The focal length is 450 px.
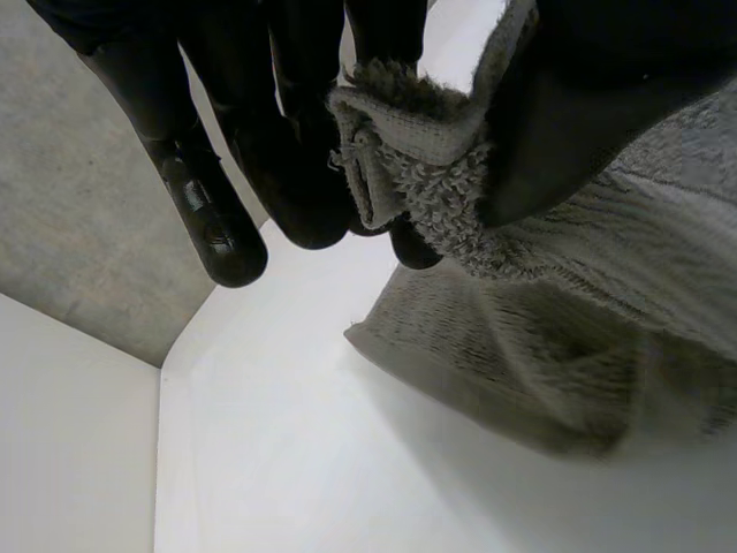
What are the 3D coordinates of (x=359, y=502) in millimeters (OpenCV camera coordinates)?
(-5, 114, 231)

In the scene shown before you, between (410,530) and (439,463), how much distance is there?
31 mm

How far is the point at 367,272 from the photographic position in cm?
36.5

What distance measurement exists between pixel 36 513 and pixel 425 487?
310 mm

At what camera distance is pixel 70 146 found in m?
0.55

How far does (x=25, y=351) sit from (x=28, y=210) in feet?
0.59

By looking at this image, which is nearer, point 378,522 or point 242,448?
point 378,522

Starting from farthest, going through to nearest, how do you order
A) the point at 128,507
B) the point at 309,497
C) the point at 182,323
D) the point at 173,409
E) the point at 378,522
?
the point at 182,323, the point at 173,409, the point at 128,507, the point at 309,497, the point at 378,522

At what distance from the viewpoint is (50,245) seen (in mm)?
571

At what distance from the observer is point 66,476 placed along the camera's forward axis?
1.246 feet

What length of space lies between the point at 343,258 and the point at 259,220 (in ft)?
0.96

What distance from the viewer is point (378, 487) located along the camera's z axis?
22.8 centimetres

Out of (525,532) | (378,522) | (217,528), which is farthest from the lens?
(217,528)

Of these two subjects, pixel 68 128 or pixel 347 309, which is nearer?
pixel 347 309

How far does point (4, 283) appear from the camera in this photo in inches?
22.20

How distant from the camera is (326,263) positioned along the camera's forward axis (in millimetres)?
431

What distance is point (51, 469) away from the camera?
1.234 ft

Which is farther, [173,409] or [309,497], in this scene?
[173,409]

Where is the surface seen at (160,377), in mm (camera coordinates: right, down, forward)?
(-288, 133, 619)

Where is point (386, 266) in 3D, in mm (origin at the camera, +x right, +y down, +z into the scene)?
(13, -11, 351)

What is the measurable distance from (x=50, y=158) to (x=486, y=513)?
0.61 meters

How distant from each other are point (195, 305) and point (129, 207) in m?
0.16

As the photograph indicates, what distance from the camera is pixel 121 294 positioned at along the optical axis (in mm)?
622
